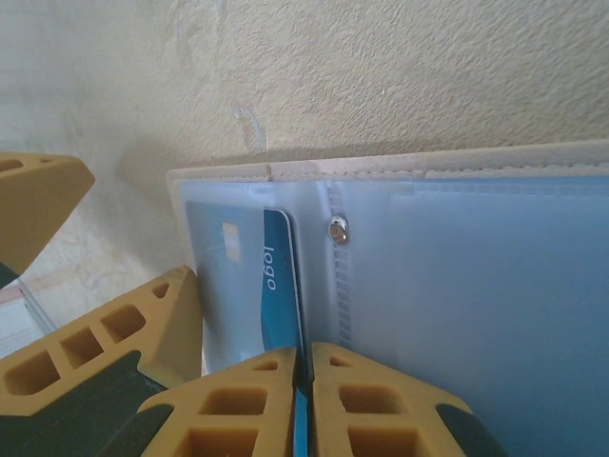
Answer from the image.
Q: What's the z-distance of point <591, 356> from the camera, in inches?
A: Relative to the camera, point <591, 356> sits at a depth of 2.4 inches.
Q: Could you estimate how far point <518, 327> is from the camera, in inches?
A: Point <518, 327> has a depth from the camera of 2.6 inches.
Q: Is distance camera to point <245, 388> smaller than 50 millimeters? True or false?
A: false
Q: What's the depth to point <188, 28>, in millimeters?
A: Looking through the camera, point <188, 28> is about 109 millimeters away.
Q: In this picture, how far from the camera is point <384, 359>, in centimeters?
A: The range from the camera to point <384, 359> is 9.0 centimeters.
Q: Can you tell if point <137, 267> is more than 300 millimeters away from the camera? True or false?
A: false
